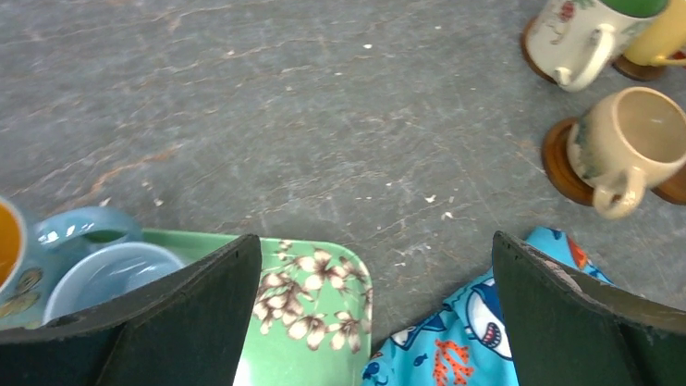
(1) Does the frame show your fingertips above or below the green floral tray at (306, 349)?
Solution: above
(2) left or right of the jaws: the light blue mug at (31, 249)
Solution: left
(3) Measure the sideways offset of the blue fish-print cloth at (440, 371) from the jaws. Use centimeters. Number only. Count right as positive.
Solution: 5.3
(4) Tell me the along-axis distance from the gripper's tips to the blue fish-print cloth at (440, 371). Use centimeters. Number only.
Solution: 1.7
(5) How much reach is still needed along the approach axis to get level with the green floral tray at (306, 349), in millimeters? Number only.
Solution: 35
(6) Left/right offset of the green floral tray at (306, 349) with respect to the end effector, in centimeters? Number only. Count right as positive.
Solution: -6.2
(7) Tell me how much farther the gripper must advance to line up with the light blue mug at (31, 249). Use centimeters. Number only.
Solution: 4.9
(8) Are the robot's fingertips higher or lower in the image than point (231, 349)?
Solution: higher
